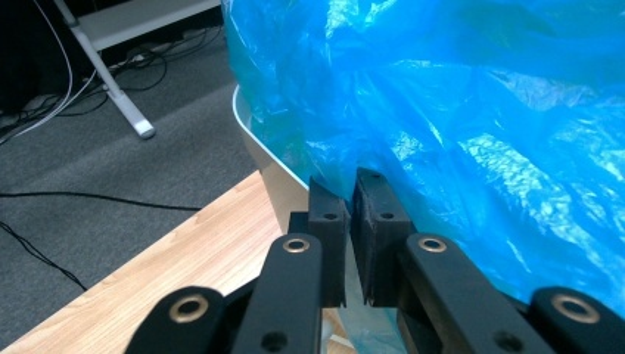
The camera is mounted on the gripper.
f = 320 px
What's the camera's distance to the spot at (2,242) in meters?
About 1.130 metres from the camera.

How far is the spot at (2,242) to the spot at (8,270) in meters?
~0.132 metres

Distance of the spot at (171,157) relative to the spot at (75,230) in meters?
0.435 metres

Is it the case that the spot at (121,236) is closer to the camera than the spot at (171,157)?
yep

